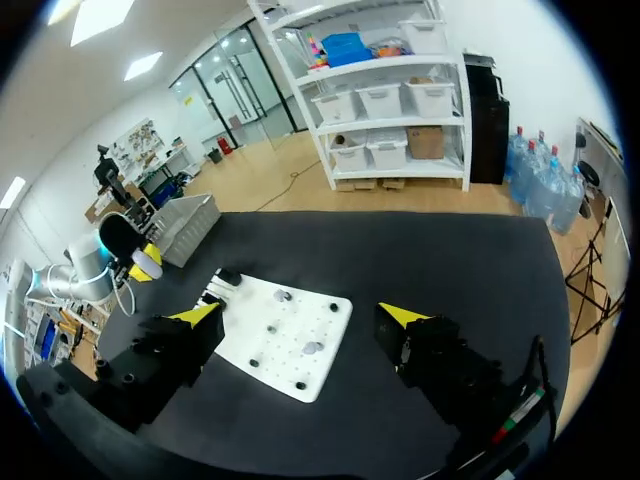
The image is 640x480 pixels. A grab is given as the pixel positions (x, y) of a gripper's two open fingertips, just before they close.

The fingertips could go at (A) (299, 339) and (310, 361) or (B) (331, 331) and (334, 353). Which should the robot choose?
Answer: A

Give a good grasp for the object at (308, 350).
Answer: [[307, 359], [309, 336]]

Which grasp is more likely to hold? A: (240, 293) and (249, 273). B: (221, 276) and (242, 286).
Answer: B

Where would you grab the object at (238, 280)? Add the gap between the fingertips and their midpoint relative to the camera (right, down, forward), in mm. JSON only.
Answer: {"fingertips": [[224, 293], [238, 267]], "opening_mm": 64, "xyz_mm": [-150, 93, 394]}

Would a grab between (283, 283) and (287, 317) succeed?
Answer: Yes

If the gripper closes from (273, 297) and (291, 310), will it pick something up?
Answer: Yes

